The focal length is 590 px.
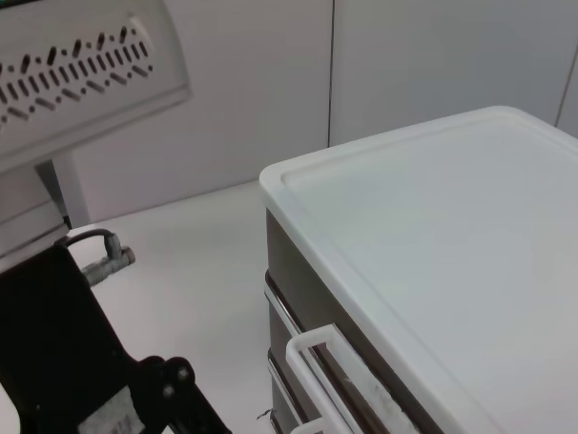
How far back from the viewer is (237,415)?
549 mm

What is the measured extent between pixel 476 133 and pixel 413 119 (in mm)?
325

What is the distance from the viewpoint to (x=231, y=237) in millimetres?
712

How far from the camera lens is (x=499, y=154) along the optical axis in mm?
413

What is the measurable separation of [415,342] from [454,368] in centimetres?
2.0

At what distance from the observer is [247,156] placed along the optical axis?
804mm

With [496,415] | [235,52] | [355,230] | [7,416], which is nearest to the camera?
[496,415]

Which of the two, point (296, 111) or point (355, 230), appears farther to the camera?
point (296, 111)

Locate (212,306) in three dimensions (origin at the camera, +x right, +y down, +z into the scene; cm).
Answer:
(-8.3, 9.7, 63.7)

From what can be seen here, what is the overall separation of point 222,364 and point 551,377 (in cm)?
37.0

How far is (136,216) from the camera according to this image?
73.8 cm

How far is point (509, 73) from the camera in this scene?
689 millimetres

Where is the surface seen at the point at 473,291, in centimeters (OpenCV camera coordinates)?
(9.6, 3.9, 31.5)

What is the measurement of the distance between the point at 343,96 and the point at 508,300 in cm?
52.1

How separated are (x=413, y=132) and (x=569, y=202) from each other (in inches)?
4.64

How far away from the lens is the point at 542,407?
265 mm

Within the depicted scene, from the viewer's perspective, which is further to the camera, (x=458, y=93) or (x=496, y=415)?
(x=458, y=93)

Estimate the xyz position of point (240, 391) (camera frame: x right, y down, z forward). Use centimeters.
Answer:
(-4.6, 16.7, 56.8)

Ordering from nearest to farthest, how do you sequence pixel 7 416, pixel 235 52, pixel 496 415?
pixel 496 415
pixel 7 416
pixel 235 52

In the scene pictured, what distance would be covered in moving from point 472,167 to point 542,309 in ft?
0.405

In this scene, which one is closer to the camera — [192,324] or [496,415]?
[496,415]

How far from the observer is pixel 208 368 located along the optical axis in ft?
1.913

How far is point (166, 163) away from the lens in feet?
2.488
